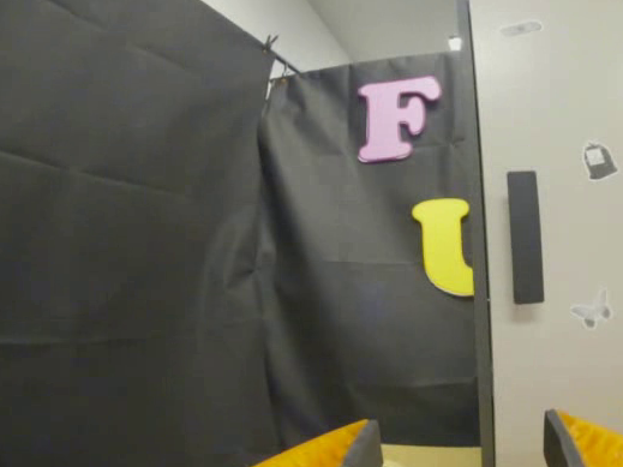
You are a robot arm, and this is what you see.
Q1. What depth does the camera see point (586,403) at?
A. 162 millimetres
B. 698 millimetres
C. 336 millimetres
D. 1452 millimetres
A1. C

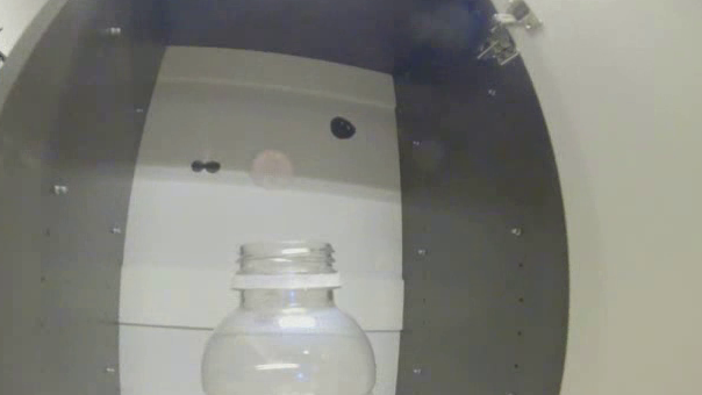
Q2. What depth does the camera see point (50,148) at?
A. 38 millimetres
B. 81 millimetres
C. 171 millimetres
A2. C

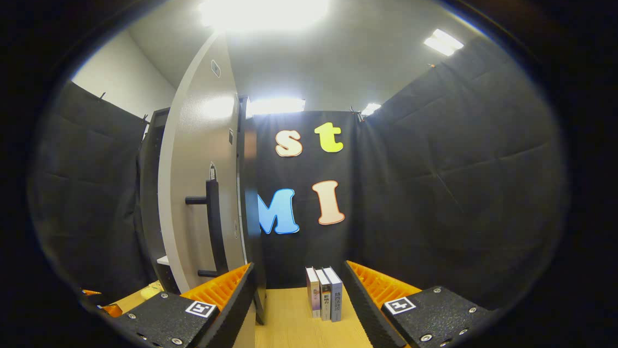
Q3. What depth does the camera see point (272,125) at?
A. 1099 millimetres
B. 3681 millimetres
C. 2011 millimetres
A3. A

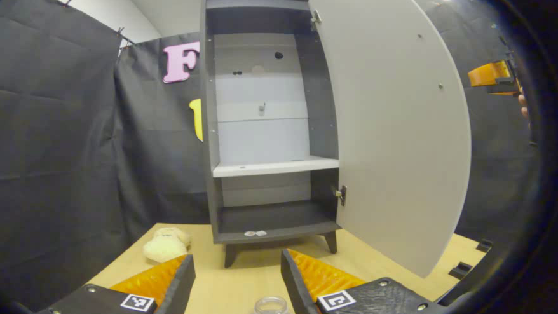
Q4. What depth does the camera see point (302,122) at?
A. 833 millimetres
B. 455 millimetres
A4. A

